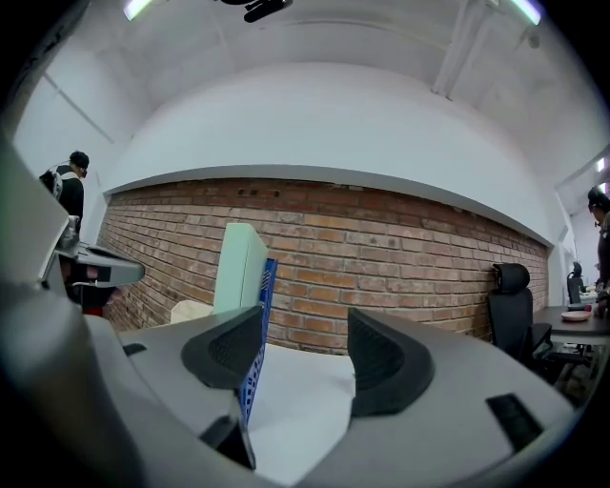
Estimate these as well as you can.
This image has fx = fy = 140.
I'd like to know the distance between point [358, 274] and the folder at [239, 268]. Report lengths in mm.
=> 475
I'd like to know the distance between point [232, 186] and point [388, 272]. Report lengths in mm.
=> 839
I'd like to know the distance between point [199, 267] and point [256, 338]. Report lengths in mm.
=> 680
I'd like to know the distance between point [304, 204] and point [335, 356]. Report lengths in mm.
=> 614
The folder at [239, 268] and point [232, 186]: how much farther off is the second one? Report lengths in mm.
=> 512
